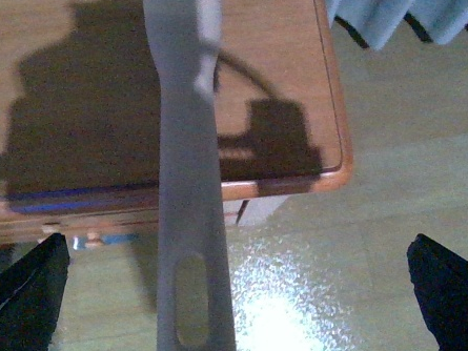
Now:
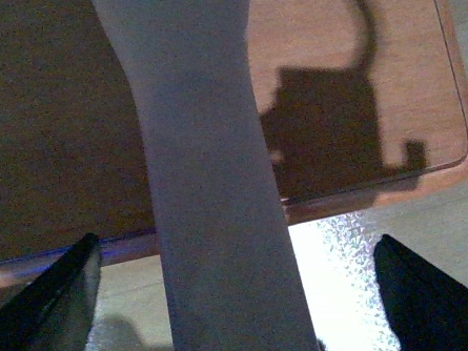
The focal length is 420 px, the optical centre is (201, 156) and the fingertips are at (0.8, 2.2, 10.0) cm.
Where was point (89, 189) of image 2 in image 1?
[111, 155]
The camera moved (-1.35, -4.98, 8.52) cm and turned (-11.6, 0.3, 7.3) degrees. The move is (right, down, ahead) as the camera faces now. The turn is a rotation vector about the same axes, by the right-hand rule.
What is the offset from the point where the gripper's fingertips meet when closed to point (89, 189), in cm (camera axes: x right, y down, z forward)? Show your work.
In image 1: (111, 155)
Lens distortion: small
With the camera's turn undone = (111, 155) rotated by (11.6, -0.3, -7.3) degrees = (102, 81)
Parallax in y = 81 - 189 = -108 px
Pixels from centre = 81 - 156 = -75 px
Depth = (focal length * move down - pixels from centre * move ahead) / parallax = (420 * (-4.98) - (-75) * 8.52) / (-108) = (-2091.6 - (-639)) / (-108) = -1452.6 / (-108) = 13.4 cm
Right of the camera = (x - centre x) * depth / focal length = (89 - 201) * 13.4 / 420 = -3.6 cm
Down from the camera = (y - centre y) * depth / focal length = (189 - 156) * 13.4 / 420 = 1.1 cm
Offset = (right, down, depth) - fingertips = (-3.6, 1.1, 13.4) - (0.8, 2.2, 10.0) = (-4.4, -1.1, 3.4) cm
Between the fingers? no
